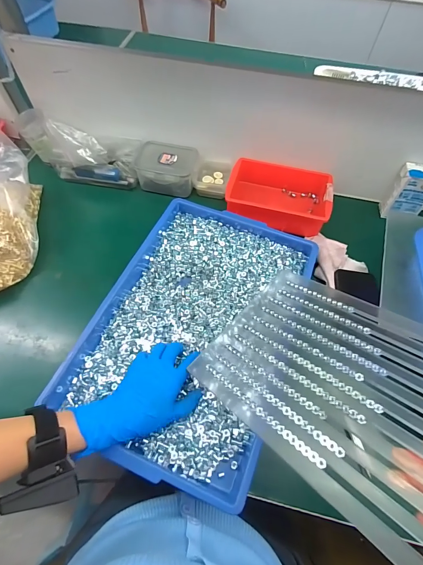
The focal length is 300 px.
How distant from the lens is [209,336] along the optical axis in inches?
18.60

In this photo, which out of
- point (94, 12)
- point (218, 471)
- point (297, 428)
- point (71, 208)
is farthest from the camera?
point (94, 12)

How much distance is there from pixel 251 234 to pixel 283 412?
0.333 meters

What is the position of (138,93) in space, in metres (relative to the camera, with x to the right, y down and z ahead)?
(-0.194, -0.497, 0.793)

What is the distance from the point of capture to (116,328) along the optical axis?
0.476 meters

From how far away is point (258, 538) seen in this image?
0.417 metres

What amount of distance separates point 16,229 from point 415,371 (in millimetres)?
623

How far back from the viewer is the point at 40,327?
49.9cm

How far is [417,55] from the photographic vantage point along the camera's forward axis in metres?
1.494

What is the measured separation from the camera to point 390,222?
1.624 ft

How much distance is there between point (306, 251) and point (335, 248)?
5.5 cm

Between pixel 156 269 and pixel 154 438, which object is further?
pixel 156 269

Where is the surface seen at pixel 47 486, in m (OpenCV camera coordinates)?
(-0.172, 0.214, 0.315)

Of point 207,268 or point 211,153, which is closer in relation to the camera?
point 207,268

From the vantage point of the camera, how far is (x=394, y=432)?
28.1 centimetres

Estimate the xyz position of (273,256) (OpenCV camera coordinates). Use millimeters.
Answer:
(112, -47, 541)

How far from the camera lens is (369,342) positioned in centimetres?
34.6

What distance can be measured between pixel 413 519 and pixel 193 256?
43.8 centimetres

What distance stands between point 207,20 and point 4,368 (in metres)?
1.899

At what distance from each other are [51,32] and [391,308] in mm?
1274

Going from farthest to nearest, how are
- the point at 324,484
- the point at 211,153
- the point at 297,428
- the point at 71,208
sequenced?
the point at 211,153 > the point at 71,208 > the point at 297,428 > the point at 324,484

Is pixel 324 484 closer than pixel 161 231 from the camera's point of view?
Yes

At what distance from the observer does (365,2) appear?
58.31 inches
